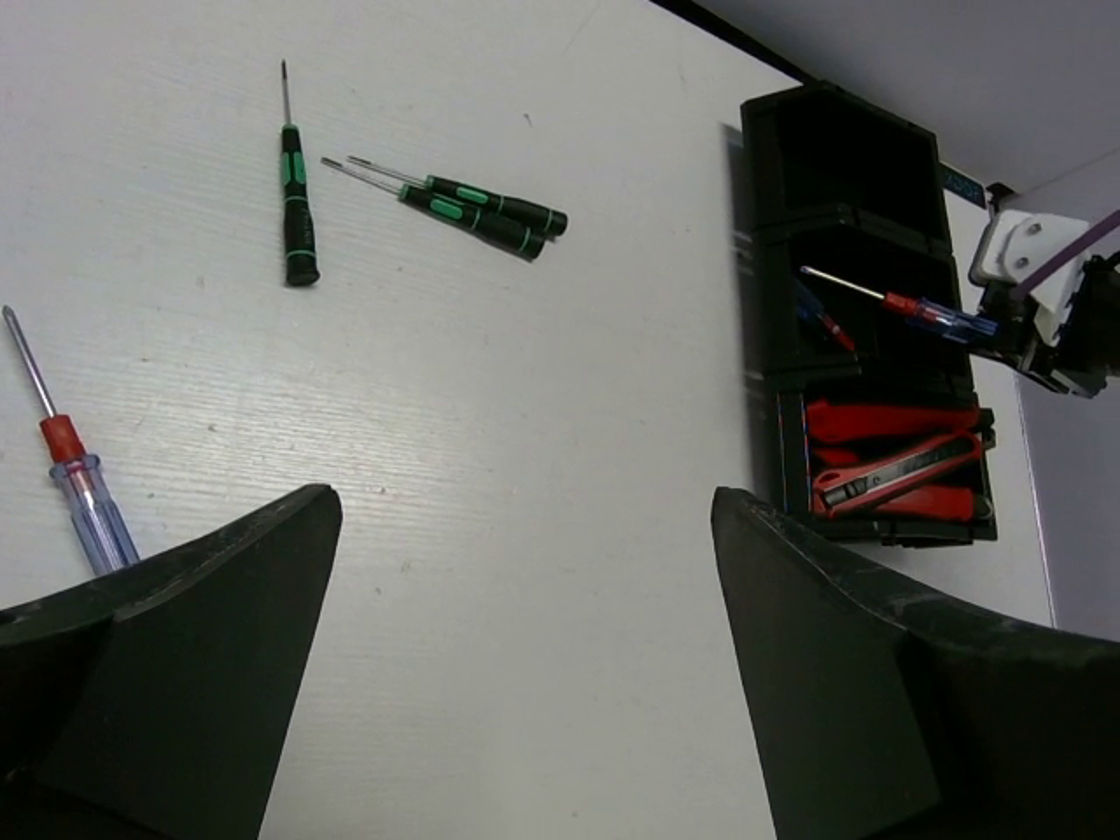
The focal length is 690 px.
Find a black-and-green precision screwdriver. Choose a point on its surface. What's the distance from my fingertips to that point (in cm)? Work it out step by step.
Where the fingertips would meet: pixel (522, 504), depth ~ 14.9 cm
Black-and-green precision screwdriver: pixel (515, 237), depth ~ 45.3 cm
Forward = object depth - fingertip depth = 45.3 - 14.9 = 30.4 cm
Right of the fingertips ~ -1.5 cm
Down from the fingertips ~ -14.2 cm
Total distance = sqrt(forward**2 + right**2 + down**2) = sqrt(30.4**2 + (-1.5)**2 + (-14.2)**2) = 33.6 cm
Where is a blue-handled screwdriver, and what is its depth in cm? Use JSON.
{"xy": [76, 471], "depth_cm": 31.0}
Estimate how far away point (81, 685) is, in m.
0.071
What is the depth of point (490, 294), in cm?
44.9
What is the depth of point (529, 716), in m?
0.400
